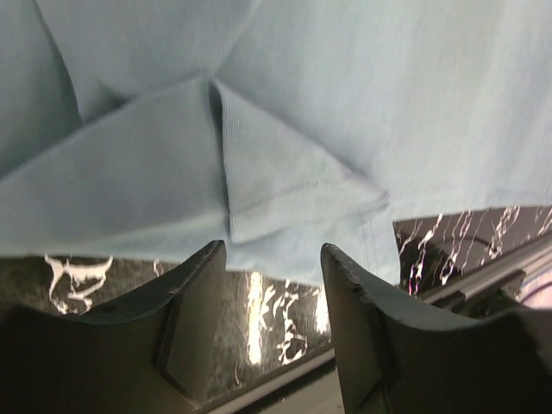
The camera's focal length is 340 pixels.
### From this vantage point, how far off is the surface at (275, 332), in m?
0.245 m

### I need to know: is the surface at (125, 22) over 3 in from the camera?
yes

